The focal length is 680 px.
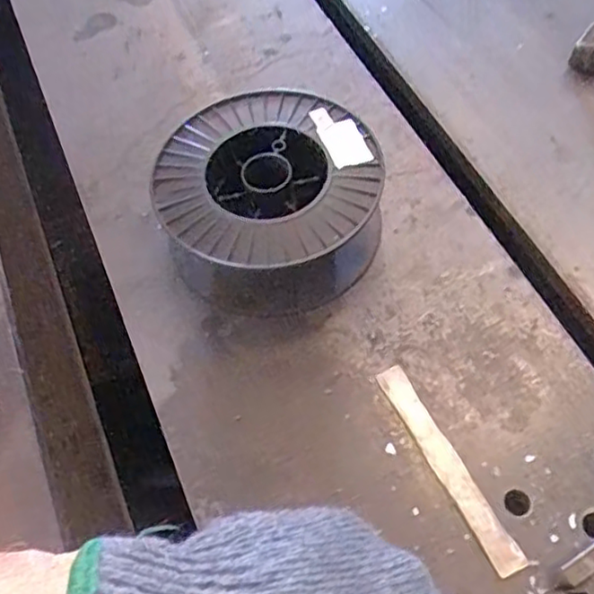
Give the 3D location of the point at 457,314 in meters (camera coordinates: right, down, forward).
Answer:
(0.182, 0.020, 0.768)

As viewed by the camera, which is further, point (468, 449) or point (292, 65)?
point (292, 65)

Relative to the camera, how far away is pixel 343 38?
1022 mm

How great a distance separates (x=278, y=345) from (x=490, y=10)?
671 millimetres

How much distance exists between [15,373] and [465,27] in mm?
822

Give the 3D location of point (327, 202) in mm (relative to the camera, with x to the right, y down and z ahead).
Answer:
(34, -103, 734)

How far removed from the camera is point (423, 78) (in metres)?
0.98

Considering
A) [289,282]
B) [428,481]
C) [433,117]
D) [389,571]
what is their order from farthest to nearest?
[433,117]
[289,282]
[428,481]
[389,571]

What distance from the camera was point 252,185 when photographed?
0.76 meters

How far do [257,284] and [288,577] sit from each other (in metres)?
0.61

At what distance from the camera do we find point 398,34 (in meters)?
1.05

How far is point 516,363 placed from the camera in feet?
2.41

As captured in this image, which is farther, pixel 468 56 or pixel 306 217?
pixel 468 56

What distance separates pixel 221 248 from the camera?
28.85 inches

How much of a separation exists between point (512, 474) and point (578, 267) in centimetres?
27.0

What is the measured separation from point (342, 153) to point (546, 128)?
33.8 centimetres

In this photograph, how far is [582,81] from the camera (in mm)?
971

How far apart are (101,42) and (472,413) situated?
31.35 inches

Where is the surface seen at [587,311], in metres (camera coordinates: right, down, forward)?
(0.325, 0.017, 0.758)

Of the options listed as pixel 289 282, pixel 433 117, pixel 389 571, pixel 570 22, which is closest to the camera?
pixel 389 571

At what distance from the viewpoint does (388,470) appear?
2.254 ft

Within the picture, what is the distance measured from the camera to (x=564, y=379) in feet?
2.37

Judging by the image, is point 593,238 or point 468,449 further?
point 593,238
